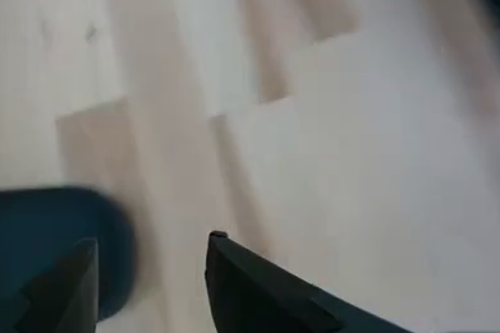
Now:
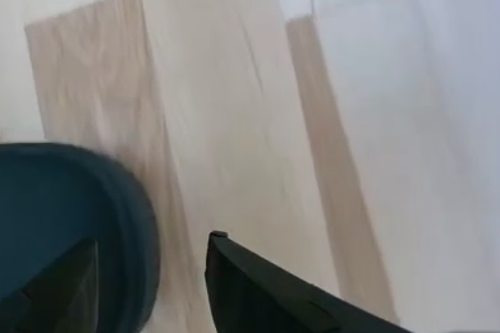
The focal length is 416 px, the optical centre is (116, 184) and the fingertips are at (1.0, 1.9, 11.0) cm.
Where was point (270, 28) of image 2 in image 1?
[202, 121]
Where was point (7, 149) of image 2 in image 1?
[41, 192]
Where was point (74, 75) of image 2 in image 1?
[86, 148]
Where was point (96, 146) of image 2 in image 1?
[100, 190]
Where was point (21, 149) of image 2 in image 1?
[51, 192]
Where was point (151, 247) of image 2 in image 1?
[135, 259]
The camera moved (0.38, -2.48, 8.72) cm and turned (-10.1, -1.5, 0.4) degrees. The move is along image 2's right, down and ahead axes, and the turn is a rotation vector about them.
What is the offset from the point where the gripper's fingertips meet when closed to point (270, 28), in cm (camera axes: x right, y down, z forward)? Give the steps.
Same point in image 1: (202, 121)
Lens distortion: small
Without the rotation = (202, 121) rotated by (10.1, 1.5, -0.4) degrees = (217, 42)
Disparity in x = 217 − 270 = -53 px
Pixels from centre = 217 − 116 = 101 px
Depth = (focal length × move right − pixels from centre × move ahead) ÷ disparity = (416 × 0.38 − 101 × 8.72) ÷ (-53) = (158.08 − 880.72) ÷ (-53) = -722.64 ÷ (-53) = 13.6 cm
Right of the camera = (x − centre x) × depth ÷ focal length = (270 − 116) × 13.6 ÷ 416 = 5.0 cm
Down from the camera = (y − centre y) × depth ÷ focal length = (28 − 184) × 13.6 ÷ 416 = -5.1 cm
From the fingertips = (right, down, depth) − fingertips = (5.0, -5.1, 13.6) − (1.0, 1.9, 11.0) = (4.0, -7.0, 2.6) cm
Between the fingers? no
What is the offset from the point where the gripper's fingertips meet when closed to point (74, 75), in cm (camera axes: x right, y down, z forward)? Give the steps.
Same point in image 1: (86, 148)
Lens distortion: small
Without the rotation = (86, 148) rotated by (10.1, 1.5, -0.4) degrees = (96, 72)
Disparity in x = 96 − 74 = 22 px
Pixels from centre = 96 − 116 = -20 px
Depth = (focal length × move right − pixels from centre × move ahead) ÷ disparity = (416 × 0.38 − (-20) × 8.72) ÷ 22 = (158.08 − (-174.4)) ÷ 22 = 332.48 ÷ 22 = 15.1 cm
Right of the camera = (x − centre x) × depth ÷ focal length = (74 − 116) × 15.1 ÷ 416 = -1.5 cm
Down from the camera = (y − centre y) × depth ÷ focal length = (75 − 184) × 15.1 ÷ 416 = -4.0 cm
From the fingertips = (right, down, depth) − fingertips = (-1.5, -4.0, 15.1) − (1.0, 1.9, 11.0) = (-2.5, -5.9, 4.1) cm
Between the fingers? no
